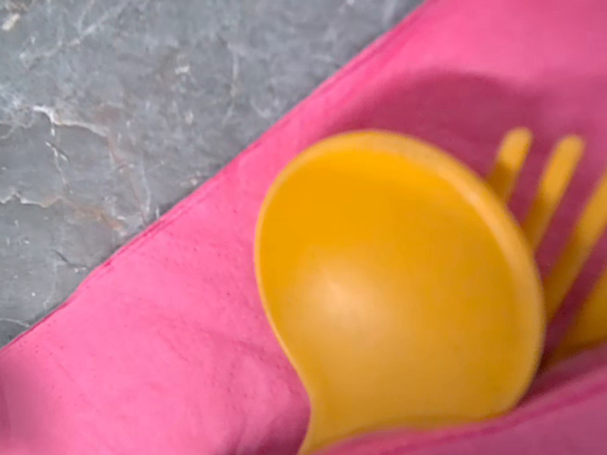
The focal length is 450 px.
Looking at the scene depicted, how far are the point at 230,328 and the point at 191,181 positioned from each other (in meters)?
0.03

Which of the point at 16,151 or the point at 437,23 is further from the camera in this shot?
the point at 16,151

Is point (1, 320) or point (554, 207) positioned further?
point (1, 320)

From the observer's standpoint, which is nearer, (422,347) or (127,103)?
(422,347)

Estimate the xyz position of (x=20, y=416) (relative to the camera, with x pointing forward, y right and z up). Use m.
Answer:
(0.107, -0.077, -0.049)

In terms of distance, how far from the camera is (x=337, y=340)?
2.81 inches

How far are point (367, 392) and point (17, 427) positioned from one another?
99 mm

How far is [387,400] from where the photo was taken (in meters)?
0.07

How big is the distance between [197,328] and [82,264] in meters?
0.04

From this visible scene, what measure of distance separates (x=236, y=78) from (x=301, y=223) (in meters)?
0.03

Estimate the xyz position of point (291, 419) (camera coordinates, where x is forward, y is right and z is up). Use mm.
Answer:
(83, -3, -34)

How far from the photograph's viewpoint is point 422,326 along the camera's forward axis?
0.06 metres

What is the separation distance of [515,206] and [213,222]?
4.8cm

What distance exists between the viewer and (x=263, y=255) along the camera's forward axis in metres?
0.07

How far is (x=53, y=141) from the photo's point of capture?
0.10 m

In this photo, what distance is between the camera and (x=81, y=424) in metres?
0.10

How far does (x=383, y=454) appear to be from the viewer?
67 mm

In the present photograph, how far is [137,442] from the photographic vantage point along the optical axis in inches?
3.71

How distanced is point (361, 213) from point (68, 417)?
8.9cm

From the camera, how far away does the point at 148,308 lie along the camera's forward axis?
0.299 ft

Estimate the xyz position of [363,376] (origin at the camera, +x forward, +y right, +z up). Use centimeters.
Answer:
(7.0, 0.9, -2.1)
